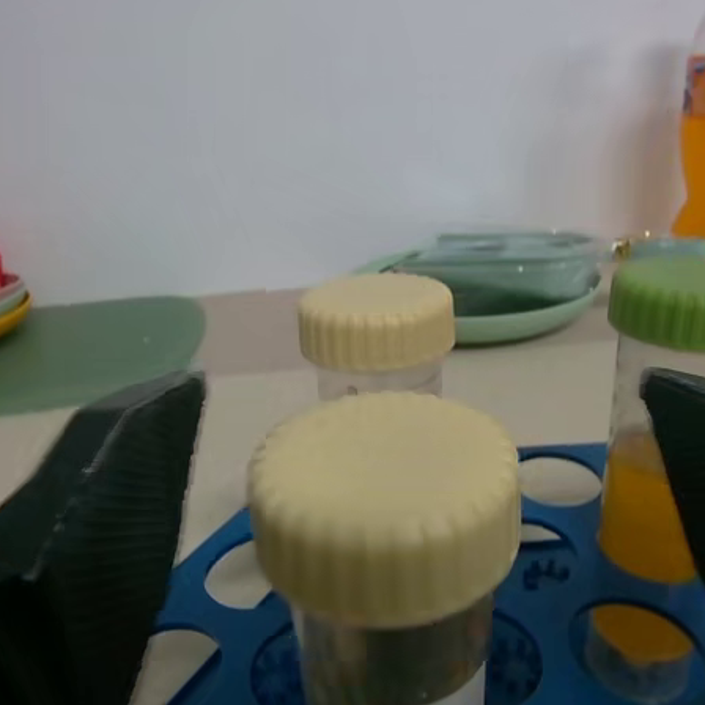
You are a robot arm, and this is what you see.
The camera is staying still. Which way should the blue rack at pixel x=561, y=578 move so it's centred from side to side in the photo? Answer: Left
Does the cream cap at pixel x=386, y=494 measure narrower than 2 cm? Yes or no? Answer: No
Taking the blue rack at pixel x=561, y=578 as the reference, is the cream cap at pixel x=386, y=494 closer or farther from the camera's point of view? Answer: Closer
In the image, is the green cap at pixel x=675, y=302 up or down from the cream cap at pixel x=386, y=494? Answer: Up
Where is the green cap at pixel x=675, y=302 relative to the blue rack at pixel x=561, y=578 in the image, left or right? Answer: Right
To reach where the cream cap at pixel x=386, y=494 sits, must the green cap at pixel x=675, y=302 move closer to the camera or farther from the camera? Answer: Closer
Which way along the image's horizontal axis does the green cap at pixel x=675, y=302 need to go to meet the cream cap at pixel x=386, y=494? Reply with left or right. Answer: Left
